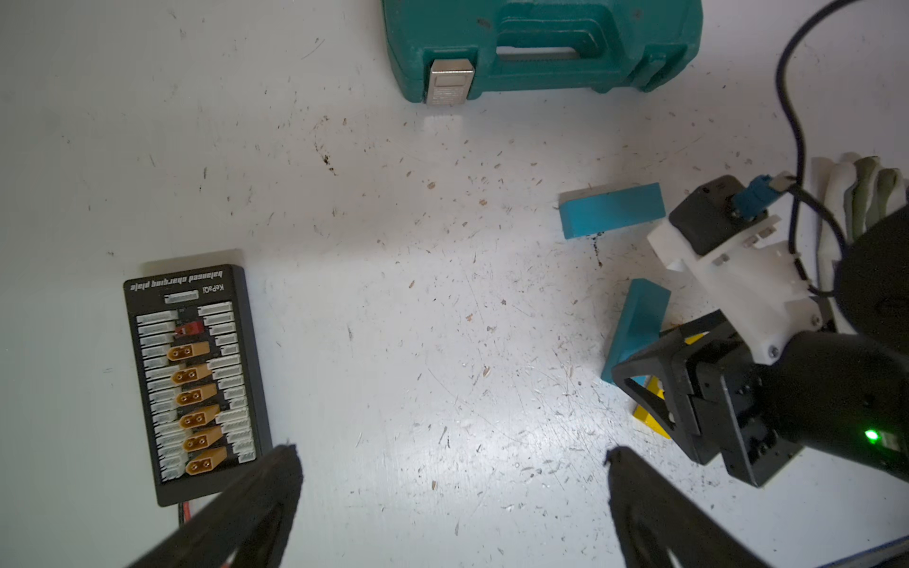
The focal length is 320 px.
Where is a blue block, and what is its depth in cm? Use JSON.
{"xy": [617, 209], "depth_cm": 27.4}
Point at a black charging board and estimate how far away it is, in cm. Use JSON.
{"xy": [187, 310], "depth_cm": 21.9}
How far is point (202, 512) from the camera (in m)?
0.068
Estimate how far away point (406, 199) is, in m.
0.261
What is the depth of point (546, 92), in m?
0.282
